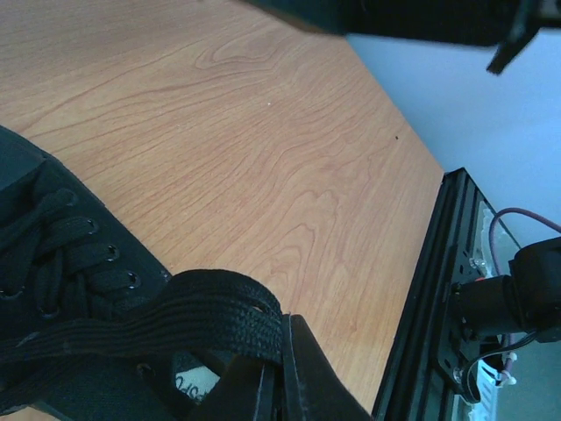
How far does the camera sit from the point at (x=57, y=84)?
About 22.4 centimeters
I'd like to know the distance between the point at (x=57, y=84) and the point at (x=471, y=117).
About 60.3 centimeters
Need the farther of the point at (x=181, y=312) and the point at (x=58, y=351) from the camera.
The point at (x=58, y=351)
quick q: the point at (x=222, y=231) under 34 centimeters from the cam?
Yes
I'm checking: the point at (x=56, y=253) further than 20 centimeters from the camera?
No
